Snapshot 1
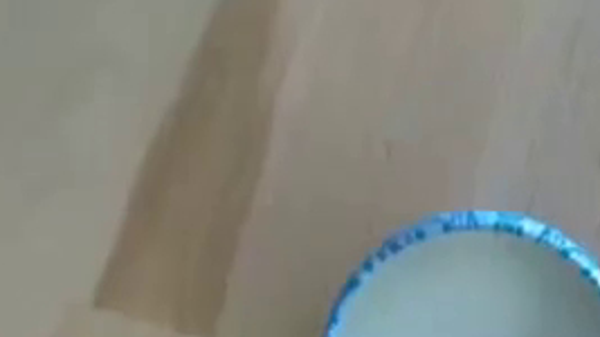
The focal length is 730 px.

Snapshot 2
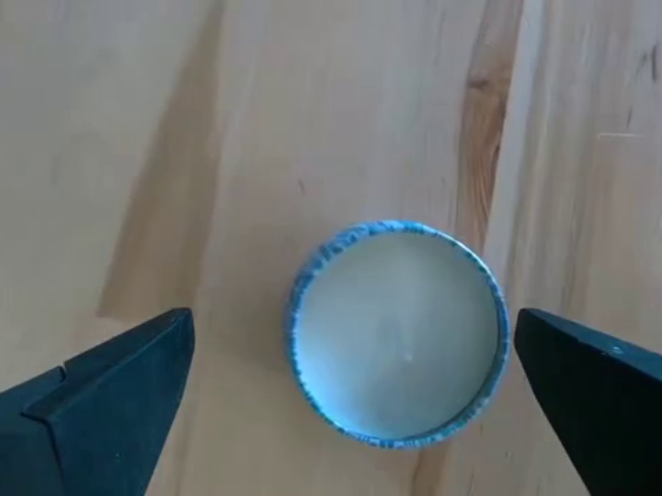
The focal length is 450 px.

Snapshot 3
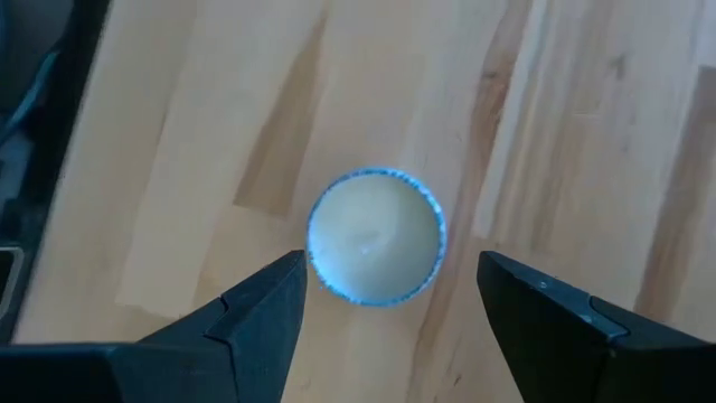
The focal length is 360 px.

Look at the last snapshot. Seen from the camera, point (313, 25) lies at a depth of 19 centimeters.
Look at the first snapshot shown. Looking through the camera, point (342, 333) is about 14 centimeters away.
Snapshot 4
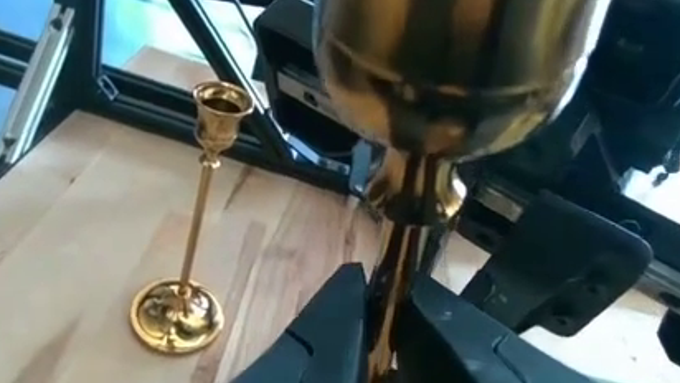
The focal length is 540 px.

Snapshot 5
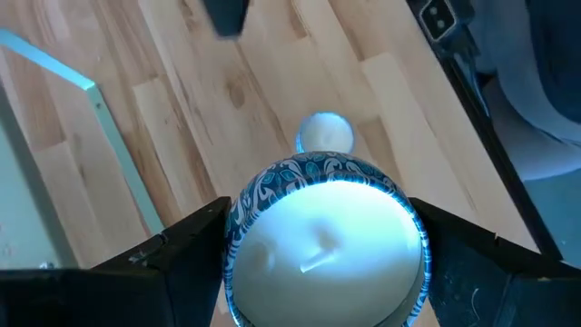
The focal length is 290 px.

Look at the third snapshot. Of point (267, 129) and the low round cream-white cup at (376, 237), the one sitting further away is point (267, 129).
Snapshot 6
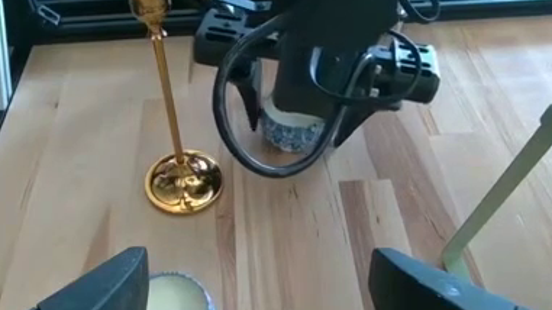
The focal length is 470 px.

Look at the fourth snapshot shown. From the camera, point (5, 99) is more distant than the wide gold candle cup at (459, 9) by 47 centimeters.
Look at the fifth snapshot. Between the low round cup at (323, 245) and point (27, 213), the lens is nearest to the low round cup at (323, 245).
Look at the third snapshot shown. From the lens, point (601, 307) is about 7 centimeters away.
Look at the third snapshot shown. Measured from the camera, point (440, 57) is 19 centimeters away.
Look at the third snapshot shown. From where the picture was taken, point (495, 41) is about 19 centimeters away.
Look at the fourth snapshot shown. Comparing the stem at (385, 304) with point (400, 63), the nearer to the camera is point (400, 63).
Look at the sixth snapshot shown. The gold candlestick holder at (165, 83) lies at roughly 31 centimeters from the camera.
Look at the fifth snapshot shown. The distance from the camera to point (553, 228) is 35 centimeters.
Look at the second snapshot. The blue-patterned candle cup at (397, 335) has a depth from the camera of 12 centimeters.
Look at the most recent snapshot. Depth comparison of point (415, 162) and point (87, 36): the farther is point (87, 36).
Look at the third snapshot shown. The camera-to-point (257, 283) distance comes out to 8 centimeters.
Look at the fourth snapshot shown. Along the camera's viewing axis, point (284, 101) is 19 centimeters out.
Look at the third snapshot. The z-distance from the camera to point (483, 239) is 18 centimeters.
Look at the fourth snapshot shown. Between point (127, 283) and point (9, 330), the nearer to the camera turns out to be point (9, 330).
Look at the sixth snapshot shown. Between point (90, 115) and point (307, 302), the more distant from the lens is point (90, 115).
